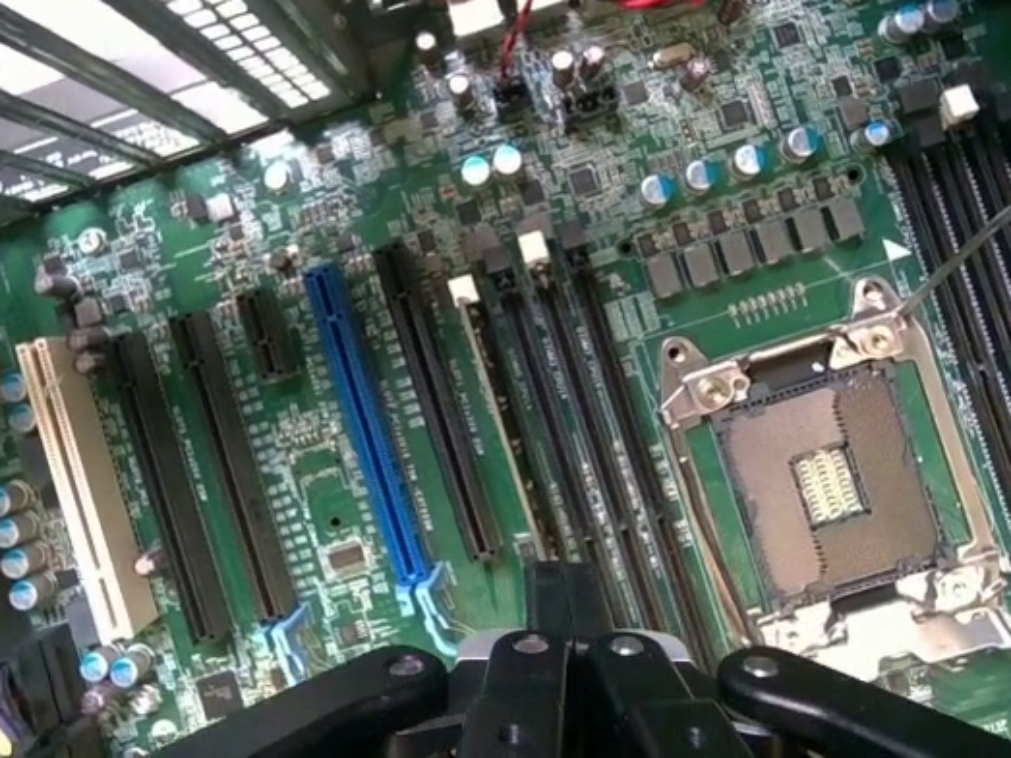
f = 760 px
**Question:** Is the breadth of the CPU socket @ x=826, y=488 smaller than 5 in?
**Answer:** Yes

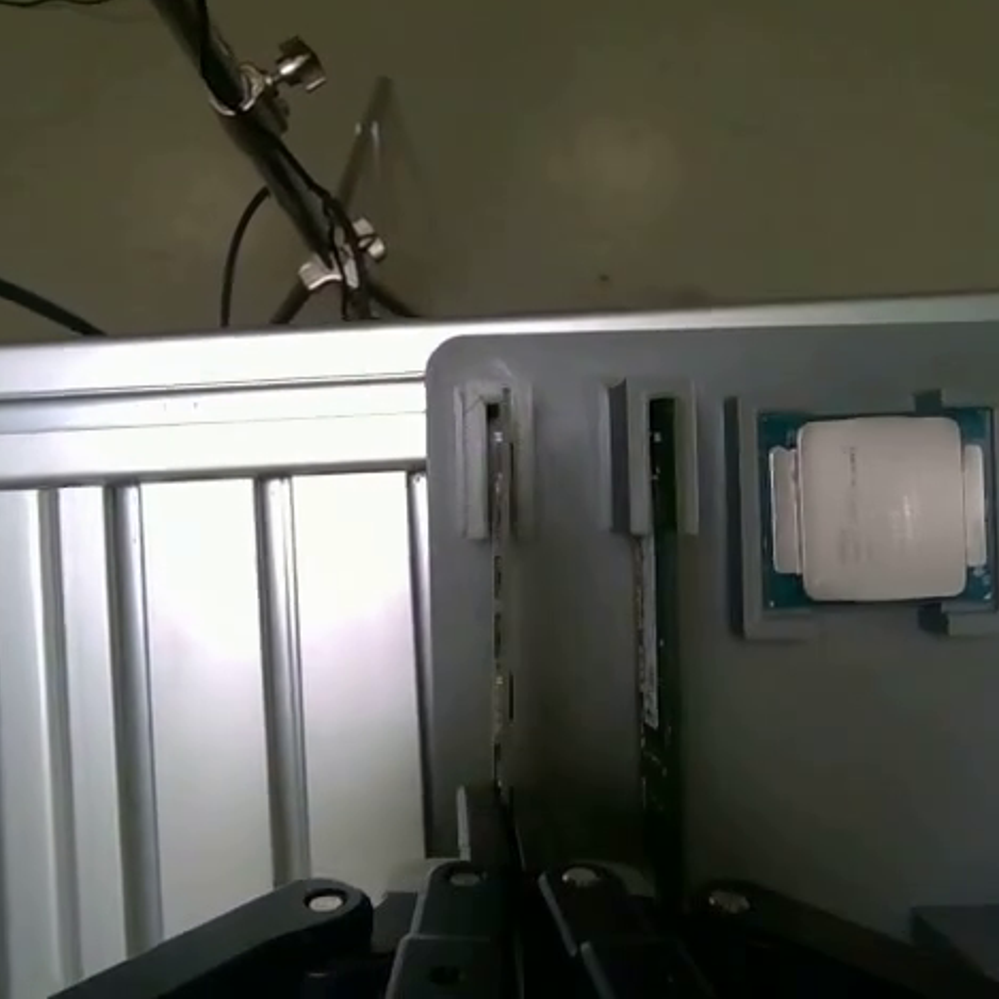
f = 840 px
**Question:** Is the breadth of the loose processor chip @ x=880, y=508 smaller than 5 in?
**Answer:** Yes

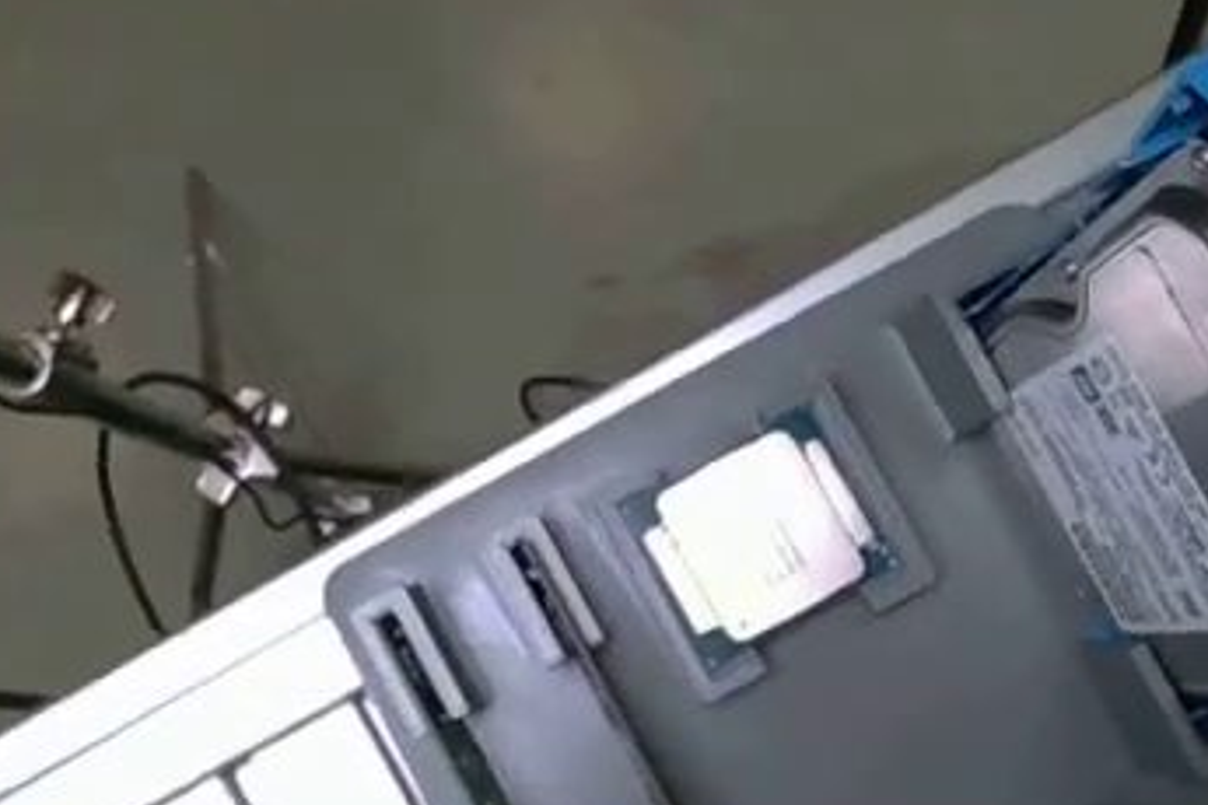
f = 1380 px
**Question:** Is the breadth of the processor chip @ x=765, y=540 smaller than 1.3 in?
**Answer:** No

